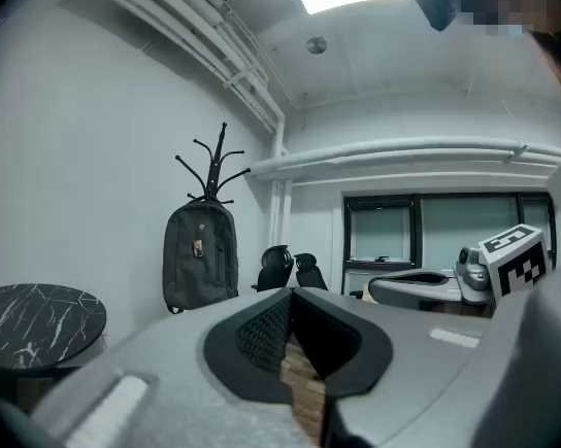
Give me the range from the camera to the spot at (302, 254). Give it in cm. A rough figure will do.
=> ~151 centimetres.
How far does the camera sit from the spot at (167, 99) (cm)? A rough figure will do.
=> ~100 centimetres.
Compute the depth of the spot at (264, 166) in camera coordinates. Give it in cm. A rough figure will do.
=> ~178 centimetres.
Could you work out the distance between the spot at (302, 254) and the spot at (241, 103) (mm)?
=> ~2161 millimetres.
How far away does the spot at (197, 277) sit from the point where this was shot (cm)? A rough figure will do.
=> ~60 centimetres.
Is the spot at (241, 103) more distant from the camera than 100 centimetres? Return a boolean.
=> True
